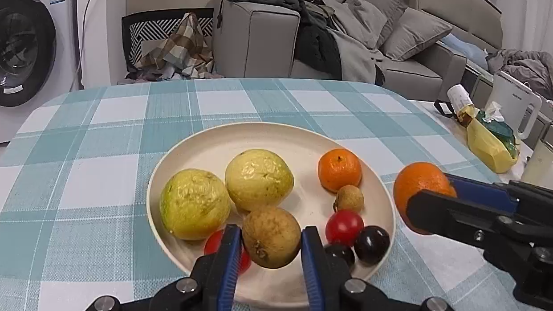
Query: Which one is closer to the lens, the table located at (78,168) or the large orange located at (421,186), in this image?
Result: Should be the large orange.
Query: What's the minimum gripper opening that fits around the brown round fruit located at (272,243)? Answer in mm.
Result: Somewhere near 25 mm.
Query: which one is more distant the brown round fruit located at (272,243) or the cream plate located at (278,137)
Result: That's the cream plate.
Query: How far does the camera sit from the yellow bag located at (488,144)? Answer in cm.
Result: 49.4 cm or so.
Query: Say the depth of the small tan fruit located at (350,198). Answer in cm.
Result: I'd estimate 21.3 cm.
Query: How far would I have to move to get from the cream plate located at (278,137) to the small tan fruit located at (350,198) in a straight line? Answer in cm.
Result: It comes to 10.6 cm.
